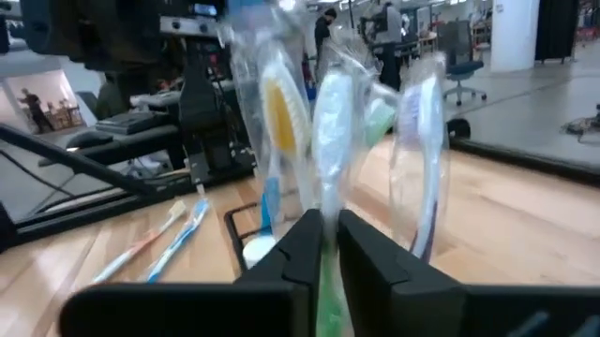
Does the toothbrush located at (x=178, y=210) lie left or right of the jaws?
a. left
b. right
a
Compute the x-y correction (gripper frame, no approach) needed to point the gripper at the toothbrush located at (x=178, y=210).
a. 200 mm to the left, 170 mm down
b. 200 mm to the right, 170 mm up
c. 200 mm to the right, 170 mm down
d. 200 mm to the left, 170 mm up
a
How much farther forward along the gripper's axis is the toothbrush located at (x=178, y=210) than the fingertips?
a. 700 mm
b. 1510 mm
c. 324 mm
c
